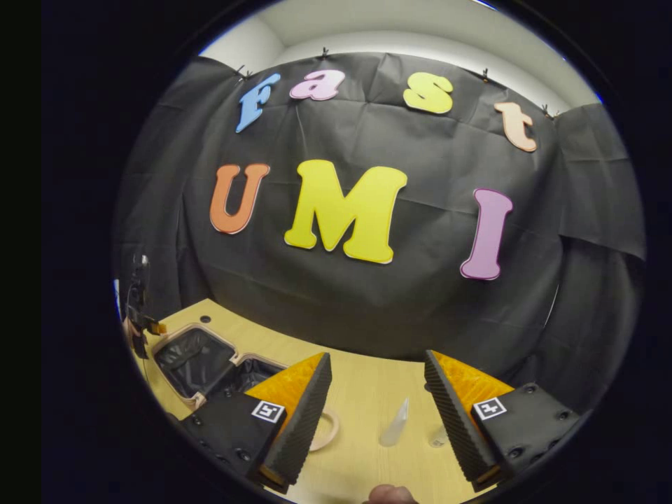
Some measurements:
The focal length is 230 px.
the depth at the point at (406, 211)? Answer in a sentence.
By my estimate, the point at (406, 211) is 66.5 centimetres from the camera.
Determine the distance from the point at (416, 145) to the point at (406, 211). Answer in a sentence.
In the real scene, the point at (416, 145) and the point at (406, 211) are separated by 25.8 centimetres, point to point.
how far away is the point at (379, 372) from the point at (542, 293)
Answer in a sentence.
The point at (542, 293) and the point at (379, 372) are 68.5 centimetres apart.
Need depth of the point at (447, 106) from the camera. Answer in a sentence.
Along the camera's viewing axis, the point at (447, 106) is 60.5 centimetres out.
